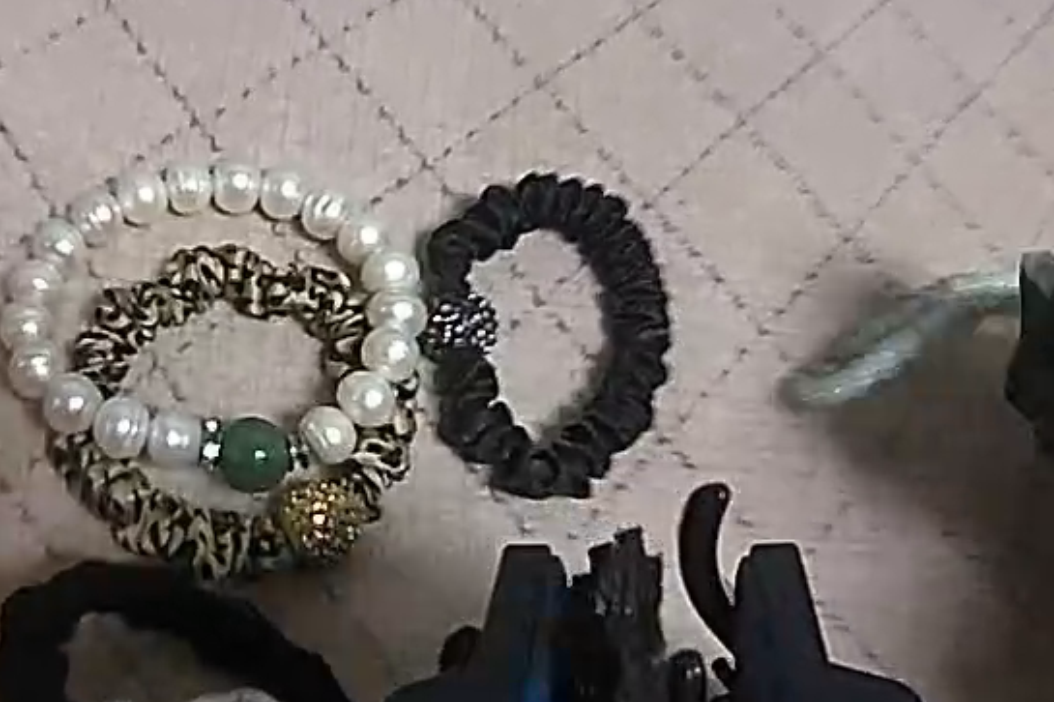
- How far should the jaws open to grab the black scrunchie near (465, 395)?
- 1.8 inches
